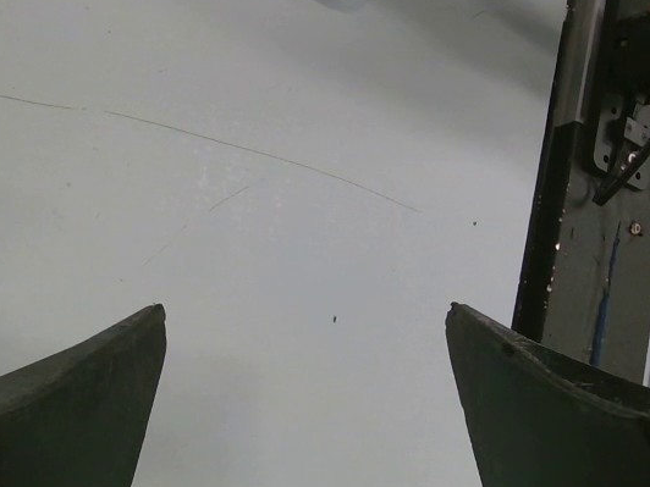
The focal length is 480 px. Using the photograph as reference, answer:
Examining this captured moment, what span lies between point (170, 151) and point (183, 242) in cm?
4.7

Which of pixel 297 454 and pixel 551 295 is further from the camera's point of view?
pixel 551 295

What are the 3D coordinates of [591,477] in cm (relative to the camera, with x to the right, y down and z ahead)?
(4.1, 3.6, 7.2)

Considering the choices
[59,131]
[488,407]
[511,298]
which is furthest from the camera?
[511,298]

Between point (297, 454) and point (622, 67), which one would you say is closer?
point (297, 454)

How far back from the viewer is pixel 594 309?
37.1 cm

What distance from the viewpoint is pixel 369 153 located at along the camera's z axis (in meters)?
0.296

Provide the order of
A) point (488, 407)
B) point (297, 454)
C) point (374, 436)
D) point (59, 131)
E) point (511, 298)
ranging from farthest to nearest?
point (511, 298) > point (374, 436) > point (297, 454) > point (59, 131) > point (488, 407)

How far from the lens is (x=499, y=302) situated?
13.20 inches

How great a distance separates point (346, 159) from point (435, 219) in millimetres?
74

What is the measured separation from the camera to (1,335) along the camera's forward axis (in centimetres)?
20.9

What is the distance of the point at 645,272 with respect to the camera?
1.302 ft

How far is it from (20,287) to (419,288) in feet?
0.728

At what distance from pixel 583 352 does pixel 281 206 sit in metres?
0.262

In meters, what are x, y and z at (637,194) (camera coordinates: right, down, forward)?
(0.255, -0.040, 0.396)

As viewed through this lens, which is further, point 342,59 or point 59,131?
point 342,59

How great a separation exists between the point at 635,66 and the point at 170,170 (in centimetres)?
35.2

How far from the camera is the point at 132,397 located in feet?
0.389

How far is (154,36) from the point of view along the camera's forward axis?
9.63 inches

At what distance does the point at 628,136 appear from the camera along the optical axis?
14.73 inches

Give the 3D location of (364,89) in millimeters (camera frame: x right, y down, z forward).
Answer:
(24, -94, 297)

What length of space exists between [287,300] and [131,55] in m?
0.151

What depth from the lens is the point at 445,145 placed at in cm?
32.1
